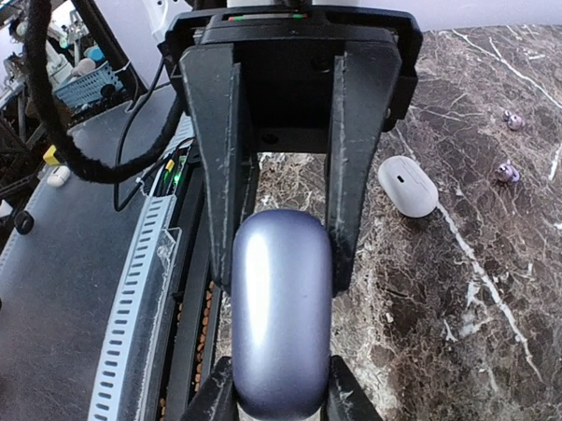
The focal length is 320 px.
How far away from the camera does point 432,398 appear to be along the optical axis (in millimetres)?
169

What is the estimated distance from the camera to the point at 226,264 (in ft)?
0.293

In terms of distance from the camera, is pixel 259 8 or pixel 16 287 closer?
pixel 259 8

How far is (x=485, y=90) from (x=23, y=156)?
137.55 inches

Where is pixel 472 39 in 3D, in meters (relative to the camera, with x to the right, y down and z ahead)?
(0.317, -0.280, 0.410)

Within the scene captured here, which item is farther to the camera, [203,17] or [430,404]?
[430,404]

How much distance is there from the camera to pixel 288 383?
0.225 ft

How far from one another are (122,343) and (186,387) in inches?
3.30

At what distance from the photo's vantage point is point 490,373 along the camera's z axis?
164mm

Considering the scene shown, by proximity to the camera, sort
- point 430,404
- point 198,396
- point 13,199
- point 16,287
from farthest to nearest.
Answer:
point 13,199, point 16,287, point 430,404, point 198,396

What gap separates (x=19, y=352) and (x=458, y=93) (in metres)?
0.645

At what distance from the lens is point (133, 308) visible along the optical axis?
28.2 centimetres

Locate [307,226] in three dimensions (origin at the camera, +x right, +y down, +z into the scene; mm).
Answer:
(7, 4, 82)

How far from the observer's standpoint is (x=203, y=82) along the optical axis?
0.094 meters

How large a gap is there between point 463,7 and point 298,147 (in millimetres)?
584

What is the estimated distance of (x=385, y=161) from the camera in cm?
27.8

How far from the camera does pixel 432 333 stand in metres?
0.196

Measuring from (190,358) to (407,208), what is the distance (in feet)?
0.715

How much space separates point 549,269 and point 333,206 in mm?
224

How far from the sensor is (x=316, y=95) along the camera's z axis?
4.80 inches

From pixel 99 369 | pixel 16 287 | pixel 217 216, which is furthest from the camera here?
pixel 16 287

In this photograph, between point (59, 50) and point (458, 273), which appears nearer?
point (458, 273)

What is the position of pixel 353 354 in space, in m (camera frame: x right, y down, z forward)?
(0.051, 0.101, 0.206)
